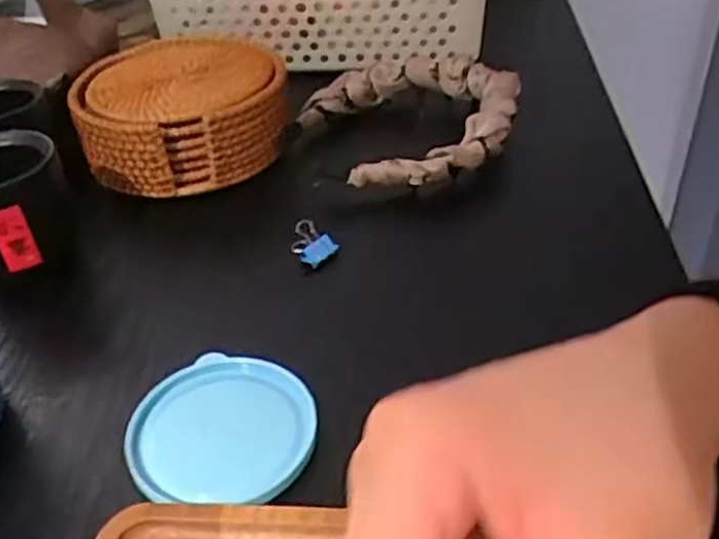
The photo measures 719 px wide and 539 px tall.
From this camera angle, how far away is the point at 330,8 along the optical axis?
588 millimetres

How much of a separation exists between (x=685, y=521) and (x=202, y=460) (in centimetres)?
21.5

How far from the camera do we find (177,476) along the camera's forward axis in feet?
1.04

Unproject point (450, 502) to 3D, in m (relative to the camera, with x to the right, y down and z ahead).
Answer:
(0.018, 0.046, 0.149)

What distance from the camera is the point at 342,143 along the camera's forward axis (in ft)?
1.83

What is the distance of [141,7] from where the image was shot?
673 millimetres

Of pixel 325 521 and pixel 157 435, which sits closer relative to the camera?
pixel 325 521

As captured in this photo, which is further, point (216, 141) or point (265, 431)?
point (216, 141)

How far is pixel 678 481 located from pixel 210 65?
428mm

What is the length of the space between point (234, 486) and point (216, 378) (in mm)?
62

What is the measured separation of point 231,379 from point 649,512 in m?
0.23

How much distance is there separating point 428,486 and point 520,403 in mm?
35

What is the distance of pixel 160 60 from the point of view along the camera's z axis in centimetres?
52.3

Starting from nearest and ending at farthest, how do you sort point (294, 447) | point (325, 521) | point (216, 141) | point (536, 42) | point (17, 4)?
point (325, 521), point (294, 447), point (216, 141), point (17, 4), point (536, 42)

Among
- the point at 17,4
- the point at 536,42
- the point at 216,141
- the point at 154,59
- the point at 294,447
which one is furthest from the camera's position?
the point at 536,42

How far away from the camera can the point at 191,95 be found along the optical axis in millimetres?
477

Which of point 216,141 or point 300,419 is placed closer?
point 300,419

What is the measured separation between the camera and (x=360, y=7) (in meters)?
0.59

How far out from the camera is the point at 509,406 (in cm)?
17.1

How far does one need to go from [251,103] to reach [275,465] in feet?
0.81

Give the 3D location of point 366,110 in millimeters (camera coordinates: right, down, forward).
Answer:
(5, -121, 566)

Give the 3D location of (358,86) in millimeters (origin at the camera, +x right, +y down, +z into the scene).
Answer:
(-1, -138, 560)

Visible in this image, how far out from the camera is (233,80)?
496 millimetres
